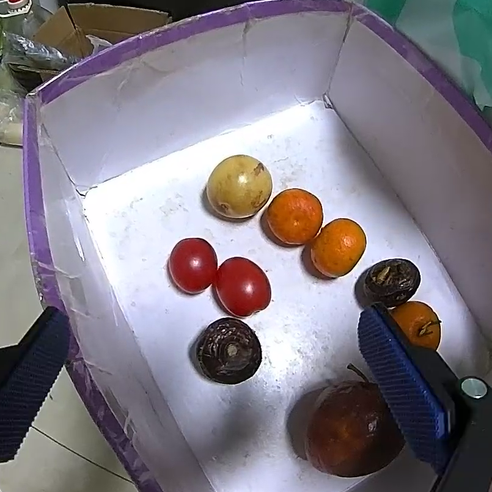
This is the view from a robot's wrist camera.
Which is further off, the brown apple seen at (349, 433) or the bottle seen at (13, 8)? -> bottle
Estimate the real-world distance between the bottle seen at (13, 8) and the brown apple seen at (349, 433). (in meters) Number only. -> 0.857
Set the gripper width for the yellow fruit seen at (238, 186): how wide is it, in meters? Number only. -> 0.042
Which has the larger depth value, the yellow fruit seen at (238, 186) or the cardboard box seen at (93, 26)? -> cardboard box
